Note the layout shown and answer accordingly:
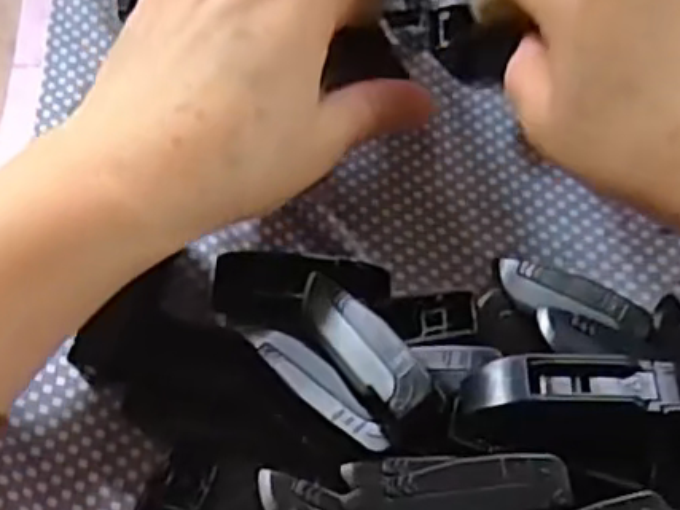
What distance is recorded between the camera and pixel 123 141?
0.777ft

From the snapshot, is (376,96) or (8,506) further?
(376,96)

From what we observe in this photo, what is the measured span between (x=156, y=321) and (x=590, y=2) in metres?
0.161

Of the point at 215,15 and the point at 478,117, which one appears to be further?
the point at 478,117

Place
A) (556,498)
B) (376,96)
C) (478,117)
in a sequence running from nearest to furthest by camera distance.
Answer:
(556,498) → (376,96) → (478,117)

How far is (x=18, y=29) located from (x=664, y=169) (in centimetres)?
24.7

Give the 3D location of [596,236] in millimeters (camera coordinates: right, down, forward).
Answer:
(88, -6, 308)

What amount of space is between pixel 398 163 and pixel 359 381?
105 millimetres

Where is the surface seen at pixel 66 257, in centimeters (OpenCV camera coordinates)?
(-6.8, 0.1, 23.0)

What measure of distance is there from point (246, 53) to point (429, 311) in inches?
3.58

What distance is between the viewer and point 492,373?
245 millimetres

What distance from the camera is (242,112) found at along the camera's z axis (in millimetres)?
251

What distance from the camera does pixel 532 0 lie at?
0.275m

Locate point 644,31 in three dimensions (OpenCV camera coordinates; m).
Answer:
(0.084, -0.061, 0.249)

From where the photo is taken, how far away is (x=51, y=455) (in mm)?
274

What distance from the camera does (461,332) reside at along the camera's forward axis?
26.4 cm

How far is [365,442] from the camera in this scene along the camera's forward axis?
0.780ft

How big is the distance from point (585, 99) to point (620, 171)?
0.023m

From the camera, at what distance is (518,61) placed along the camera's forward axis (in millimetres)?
305

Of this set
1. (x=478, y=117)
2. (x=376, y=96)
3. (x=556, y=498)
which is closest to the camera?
(x=556, y=498)

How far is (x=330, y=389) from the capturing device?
24.4cm
